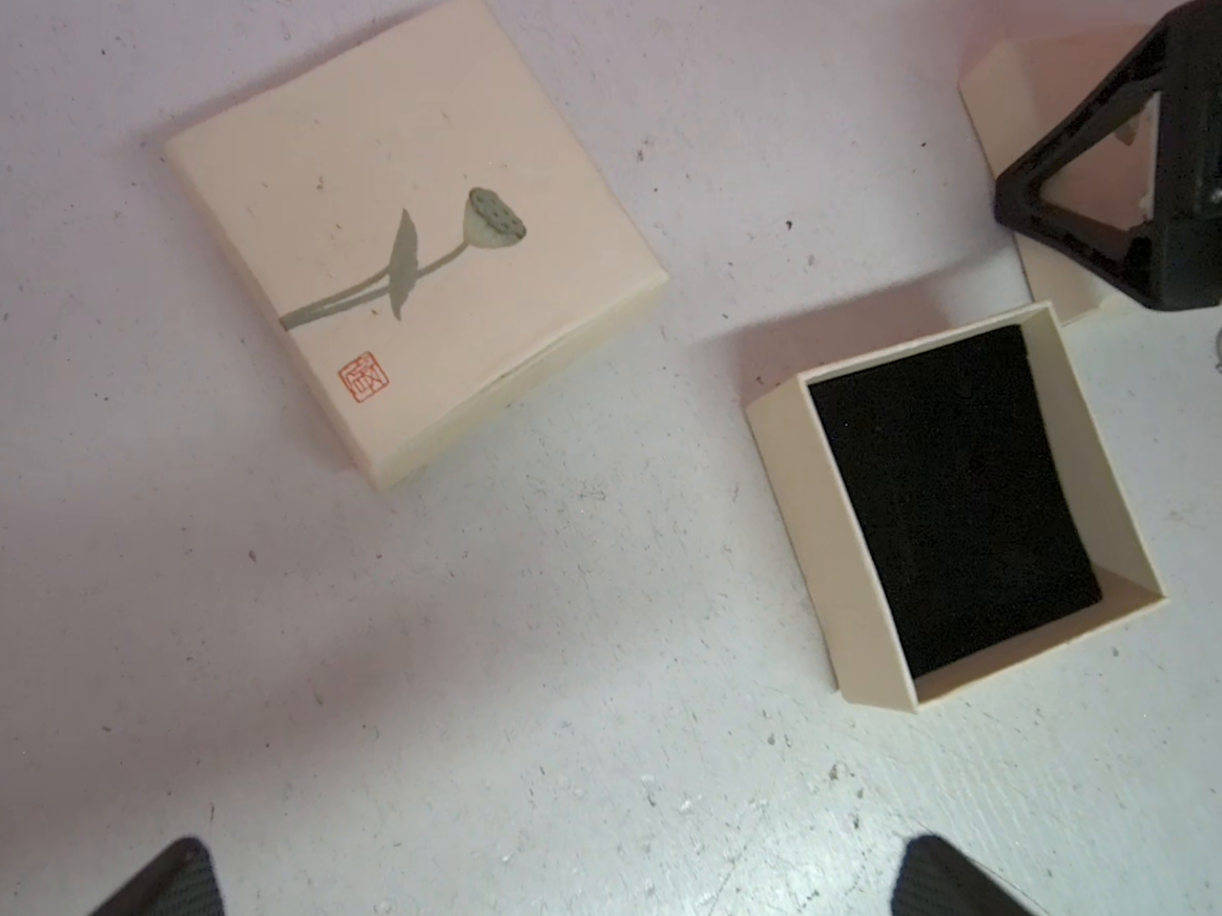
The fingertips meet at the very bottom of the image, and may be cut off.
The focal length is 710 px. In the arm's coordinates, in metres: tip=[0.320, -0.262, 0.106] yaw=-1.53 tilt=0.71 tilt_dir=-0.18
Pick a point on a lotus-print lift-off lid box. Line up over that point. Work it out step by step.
Lotus-print lift-off lid box: at (435, 246)
Going straight down, the gripper lands at: (486, 774)
Gap right in the picture ≈ -0.019 m
Gap up in the picture ≈ 0.117 m
Picture right, in the arm's axes = (cos(yaw), sin(yaw)) = (cos(-1.53), sin(-1.53)) = (0.041, -0.999)
Picture up, in the arm's axes = (-sin(yaw), cos(yaw)) = (0.999, 0.041)
Move = gap right × picture right + gap up × picture up = -0.019 × (0.041, -0.999) + 0.117 × (0.999, 0.041) = (0.116, 0.024) m
Target = tip + move = (0.320, -0.262) + (0.116, 0.024) = (0.436, -0.238) m
Length of the move = √(0.116² + 0.024²) = 0.118 m
Lined up to begin with (within 0.02 m)? 0.118 ≥ 0.02, so no
